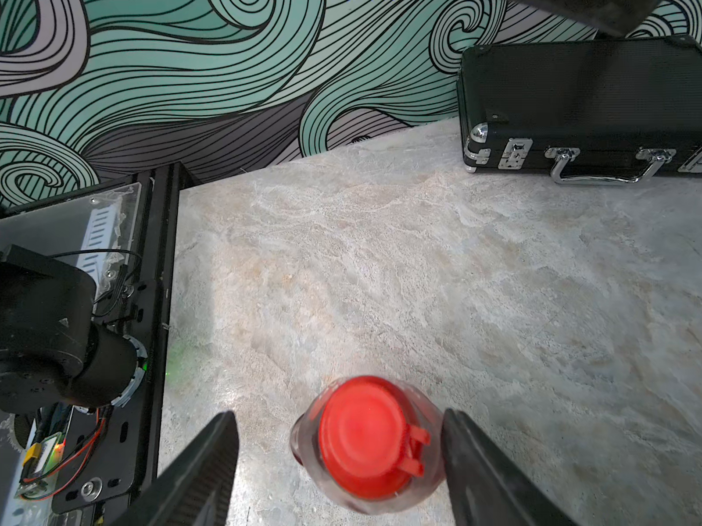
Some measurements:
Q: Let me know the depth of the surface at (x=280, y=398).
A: Its depth is about 0.279 m.
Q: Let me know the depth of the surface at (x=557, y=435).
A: Its depth is about 0.255 m.
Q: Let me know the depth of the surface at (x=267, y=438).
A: Its depth is about 0.263 m.
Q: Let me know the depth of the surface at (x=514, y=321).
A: Its depth is about 0.307 m.
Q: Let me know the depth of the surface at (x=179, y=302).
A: Its depth is about 0.339 m.
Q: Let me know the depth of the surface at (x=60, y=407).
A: Its depth is about 0.268 m.
